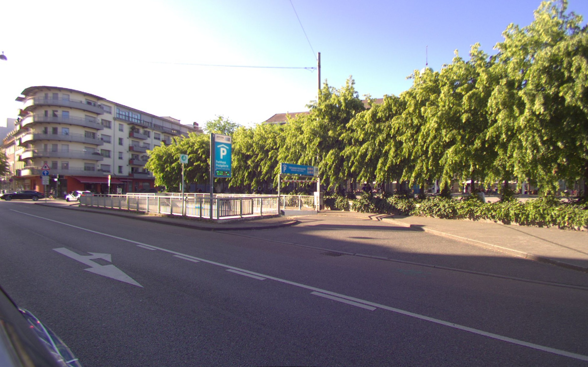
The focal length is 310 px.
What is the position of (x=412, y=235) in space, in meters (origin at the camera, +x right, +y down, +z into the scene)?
(4.13, 1.74, 10.23)

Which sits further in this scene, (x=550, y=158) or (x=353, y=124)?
(x=353, y=124)

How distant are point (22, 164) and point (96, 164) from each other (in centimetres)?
1794

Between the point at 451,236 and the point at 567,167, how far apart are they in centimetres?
514

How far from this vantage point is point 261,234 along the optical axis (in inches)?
436

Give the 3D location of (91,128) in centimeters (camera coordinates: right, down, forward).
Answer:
(-3536, -940, 5456)

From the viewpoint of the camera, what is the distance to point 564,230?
10.6 metres

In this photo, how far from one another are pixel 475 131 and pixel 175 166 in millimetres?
29186

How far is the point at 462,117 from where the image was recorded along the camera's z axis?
12.8m

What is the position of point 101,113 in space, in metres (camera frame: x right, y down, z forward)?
(-34.75, -12.46, 56.45)

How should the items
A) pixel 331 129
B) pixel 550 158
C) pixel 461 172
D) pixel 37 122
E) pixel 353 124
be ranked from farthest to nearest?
pixel 37 122
pixel 331 129
pixel 353 124
pixel 461 172
pixel 550 158

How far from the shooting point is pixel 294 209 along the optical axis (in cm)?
2070

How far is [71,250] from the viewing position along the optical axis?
24.6 ft

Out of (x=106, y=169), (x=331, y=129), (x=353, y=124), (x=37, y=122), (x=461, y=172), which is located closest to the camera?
(x=461, y=172)

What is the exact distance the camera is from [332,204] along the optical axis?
20778 millimetres

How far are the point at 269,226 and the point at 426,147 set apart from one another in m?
8.10

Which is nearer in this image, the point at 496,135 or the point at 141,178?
the point at 496,135

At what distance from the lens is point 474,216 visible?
43.9 feet

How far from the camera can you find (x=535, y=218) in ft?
37.4

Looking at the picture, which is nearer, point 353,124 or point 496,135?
point 496,135

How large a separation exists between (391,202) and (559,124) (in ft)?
25.9

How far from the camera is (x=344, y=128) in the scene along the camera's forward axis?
19.5 metres

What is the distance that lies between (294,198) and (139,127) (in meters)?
55.3
